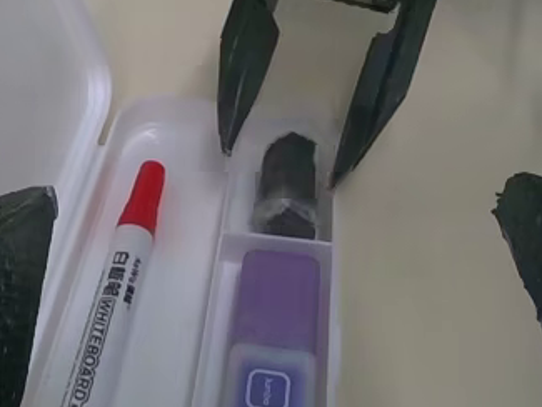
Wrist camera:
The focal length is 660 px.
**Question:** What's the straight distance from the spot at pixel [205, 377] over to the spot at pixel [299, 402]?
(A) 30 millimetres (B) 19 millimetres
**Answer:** (A)

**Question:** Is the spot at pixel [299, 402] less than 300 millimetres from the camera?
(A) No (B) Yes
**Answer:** (B)

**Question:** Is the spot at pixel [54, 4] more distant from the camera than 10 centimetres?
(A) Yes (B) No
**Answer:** (A)

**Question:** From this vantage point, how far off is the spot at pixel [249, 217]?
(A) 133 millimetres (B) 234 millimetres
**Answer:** (B)

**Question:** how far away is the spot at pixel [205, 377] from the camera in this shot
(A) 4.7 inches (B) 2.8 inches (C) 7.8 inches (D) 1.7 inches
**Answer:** (C)

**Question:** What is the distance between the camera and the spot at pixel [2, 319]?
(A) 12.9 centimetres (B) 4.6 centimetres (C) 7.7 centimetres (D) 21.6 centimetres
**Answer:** (C)

